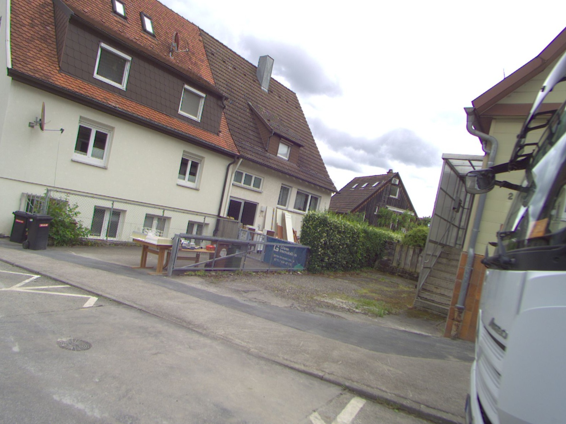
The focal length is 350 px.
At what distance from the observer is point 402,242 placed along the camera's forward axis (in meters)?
18.9

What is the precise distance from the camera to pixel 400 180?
3854 cm

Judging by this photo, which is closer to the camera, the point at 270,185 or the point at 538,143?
the point at 538,143

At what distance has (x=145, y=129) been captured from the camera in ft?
43.7

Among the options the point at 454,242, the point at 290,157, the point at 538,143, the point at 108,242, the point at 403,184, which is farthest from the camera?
the point at 403,184

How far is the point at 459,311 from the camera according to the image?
258 inches

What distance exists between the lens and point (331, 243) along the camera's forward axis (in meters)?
13.5

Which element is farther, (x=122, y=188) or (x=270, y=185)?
(x=270, y=185)

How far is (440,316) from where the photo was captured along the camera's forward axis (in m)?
8.80

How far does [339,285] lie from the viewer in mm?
11014

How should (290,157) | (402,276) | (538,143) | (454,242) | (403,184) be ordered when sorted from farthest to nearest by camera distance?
1. (403,184)
2. (290,157)
3. (402,276)
4. (454,242)
5. (538,143)

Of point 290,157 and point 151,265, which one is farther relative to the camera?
point 290,157

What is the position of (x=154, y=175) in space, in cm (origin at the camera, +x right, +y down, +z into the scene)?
(-520, -144, 1385)

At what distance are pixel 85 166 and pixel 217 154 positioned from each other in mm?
5902

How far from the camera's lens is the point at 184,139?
47.7 ft

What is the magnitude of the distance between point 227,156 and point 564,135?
15270 millimetres

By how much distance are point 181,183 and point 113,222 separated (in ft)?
15.3

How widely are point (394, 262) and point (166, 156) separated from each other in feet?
37.8

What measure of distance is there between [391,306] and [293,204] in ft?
41.9

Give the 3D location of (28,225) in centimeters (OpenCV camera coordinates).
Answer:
(-782, 40, 1030)

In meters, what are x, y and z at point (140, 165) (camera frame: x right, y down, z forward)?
(-5.55, -1.75, 13.35)

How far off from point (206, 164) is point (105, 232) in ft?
17.2

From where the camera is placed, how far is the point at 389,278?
607 inches
